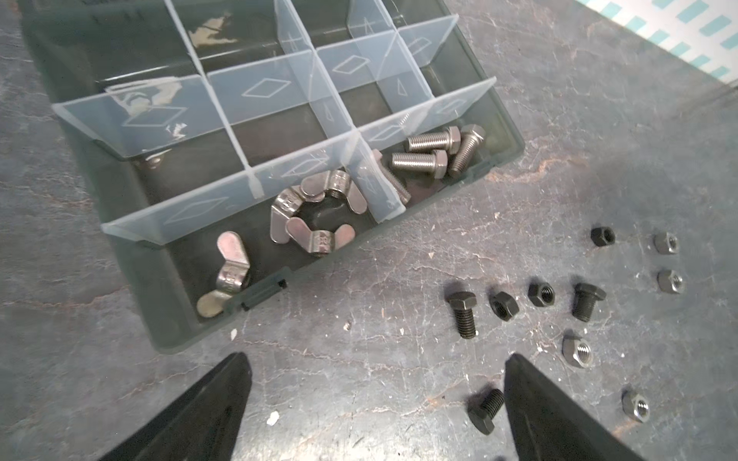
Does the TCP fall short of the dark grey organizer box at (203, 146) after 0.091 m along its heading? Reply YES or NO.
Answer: YES.
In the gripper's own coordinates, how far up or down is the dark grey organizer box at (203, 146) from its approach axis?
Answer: Go 1.9 in up.
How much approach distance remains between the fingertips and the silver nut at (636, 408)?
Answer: About 3.3 in, forward only.
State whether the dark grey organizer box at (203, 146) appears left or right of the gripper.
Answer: Going by the photo, left.
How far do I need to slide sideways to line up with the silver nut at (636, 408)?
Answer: That's 10.2 in right.
